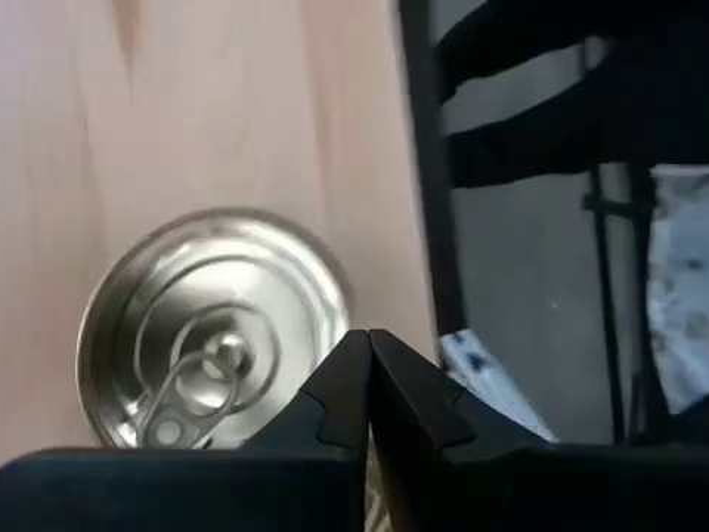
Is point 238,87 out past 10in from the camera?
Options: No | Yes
No

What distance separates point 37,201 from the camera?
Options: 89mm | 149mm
149mm

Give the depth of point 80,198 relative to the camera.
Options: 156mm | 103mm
156mm

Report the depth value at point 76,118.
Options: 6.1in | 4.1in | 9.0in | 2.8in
6.1in

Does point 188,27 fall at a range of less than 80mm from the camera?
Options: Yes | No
No

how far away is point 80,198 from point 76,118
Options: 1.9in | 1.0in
1.0in

